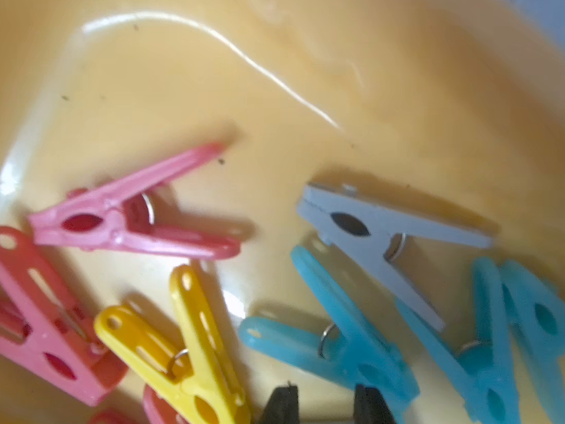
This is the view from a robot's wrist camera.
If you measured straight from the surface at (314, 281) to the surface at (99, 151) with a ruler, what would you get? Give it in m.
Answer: 0.073 metres
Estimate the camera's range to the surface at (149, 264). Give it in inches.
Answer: 4.5 inches
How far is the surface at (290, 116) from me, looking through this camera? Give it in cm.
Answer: 10.0 centimetres
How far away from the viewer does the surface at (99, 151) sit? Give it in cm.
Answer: 10.9 centimetres
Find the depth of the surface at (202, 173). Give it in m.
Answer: 0.106 metres
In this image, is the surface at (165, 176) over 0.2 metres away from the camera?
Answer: no
